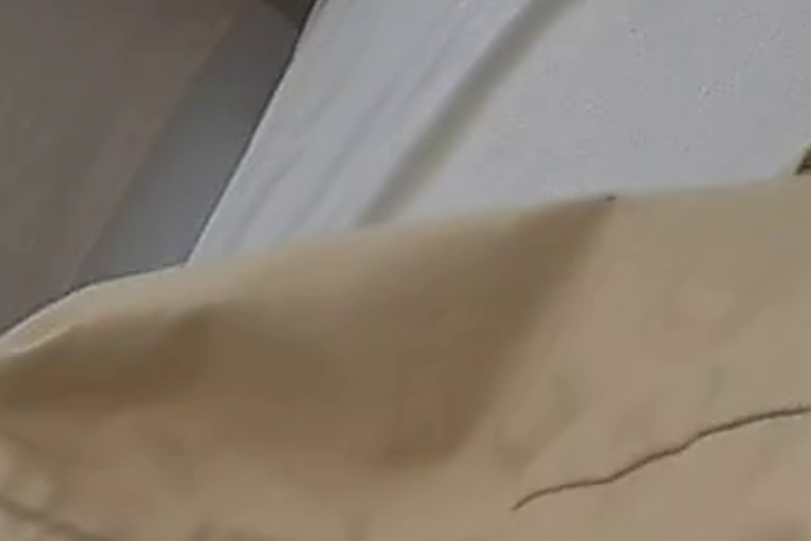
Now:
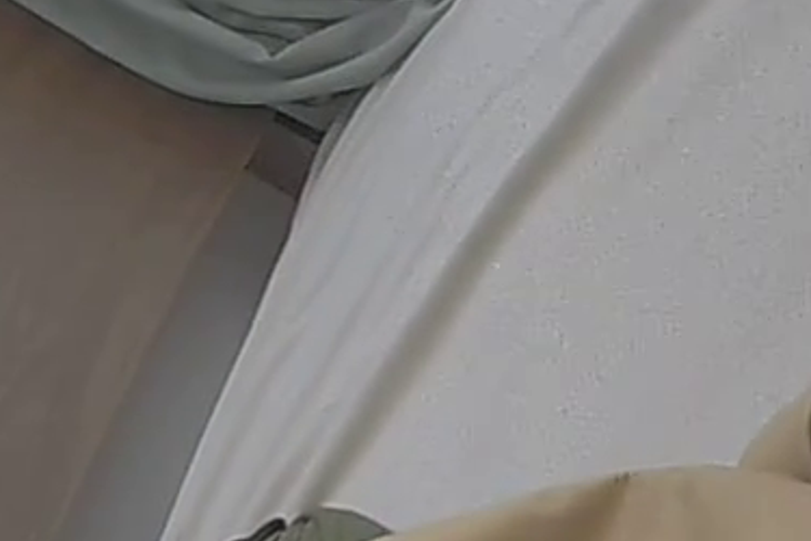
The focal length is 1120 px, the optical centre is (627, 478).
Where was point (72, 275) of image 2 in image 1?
[73, 83]
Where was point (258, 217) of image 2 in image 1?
[261, 40]
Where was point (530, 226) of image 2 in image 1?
[543, 52]
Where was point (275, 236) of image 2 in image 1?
[279, 59]
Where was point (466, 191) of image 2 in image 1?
[478, 20]
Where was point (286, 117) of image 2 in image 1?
out of view
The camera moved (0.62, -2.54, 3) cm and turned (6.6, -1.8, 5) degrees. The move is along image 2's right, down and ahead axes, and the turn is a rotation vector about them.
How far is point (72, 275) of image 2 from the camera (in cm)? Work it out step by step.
Same point in image 1: (73, 83)
Lens distortion: too large to triangulate
Depth by eye: about 111.0 cm
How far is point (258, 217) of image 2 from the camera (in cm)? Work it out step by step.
Same point in image 1: (261, 40)
Lens distortion: too large to triangulate
Depth by eye: about 129.1 cm
